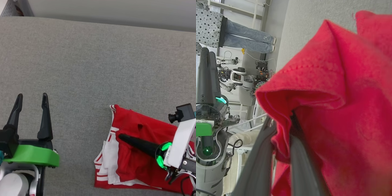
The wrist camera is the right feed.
Ranking pixel x=370, y=7 and pixel x=291, y=36 by distance from the camera, which comes out farther?
A. pixel x=370, y=7
B. pixel x=291, y=36

B. pixel x=291, y=36

So how far away from us is pixel x=202, y=145 in this picture?
A. 1.3 in
B. 8.3 in
C. 4.4 in
D. 2.4 in

B. 8.3 in

I'm trying to tell which is farther from the camera, pixel x=286, y=49 or pixel x=311, y=32.
A. pixel x=286, y=49
B. pixel x=311, y=32

A. pixel x=286, y=49

